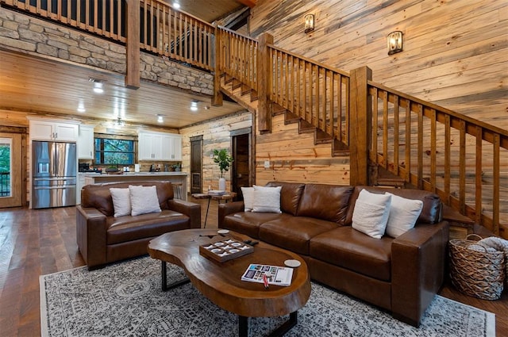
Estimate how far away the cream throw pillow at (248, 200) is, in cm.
349.8
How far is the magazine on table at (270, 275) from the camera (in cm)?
150.8
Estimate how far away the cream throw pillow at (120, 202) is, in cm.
318.8
